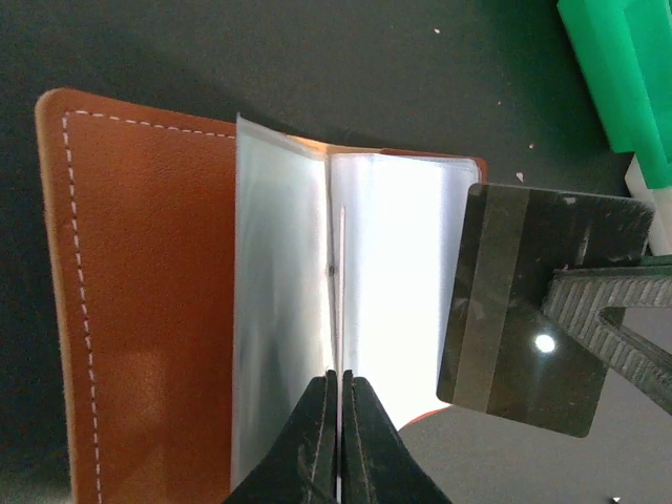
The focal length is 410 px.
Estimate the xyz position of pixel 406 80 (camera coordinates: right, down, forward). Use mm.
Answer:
(26, -65, 153)

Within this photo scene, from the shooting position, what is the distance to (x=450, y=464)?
7.13 inches

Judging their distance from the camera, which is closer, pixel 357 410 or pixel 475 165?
pixel 357 410

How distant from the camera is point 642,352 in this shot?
0.399 feet

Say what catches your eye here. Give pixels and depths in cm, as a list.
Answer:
- dark card (525, 315): 13.6 cm

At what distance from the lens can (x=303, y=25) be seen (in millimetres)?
128

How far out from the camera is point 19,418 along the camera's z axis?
3.63 inches

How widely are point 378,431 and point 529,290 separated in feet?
0.299

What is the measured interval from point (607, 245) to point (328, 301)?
8.7cm

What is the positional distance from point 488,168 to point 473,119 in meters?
0.023

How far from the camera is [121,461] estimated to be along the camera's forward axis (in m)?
0.091

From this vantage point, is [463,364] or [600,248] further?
[463,364]

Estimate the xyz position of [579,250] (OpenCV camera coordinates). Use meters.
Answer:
(0.076, -0.001, 0.127)

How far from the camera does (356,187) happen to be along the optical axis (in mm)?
127

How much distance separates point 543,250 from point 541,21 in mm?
138

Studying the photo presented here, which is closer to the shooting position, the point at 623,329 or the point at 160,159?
the point at 160,159

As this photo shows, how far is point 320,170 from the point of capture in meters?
0.124

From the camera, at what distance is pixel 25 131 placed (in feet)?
0.296
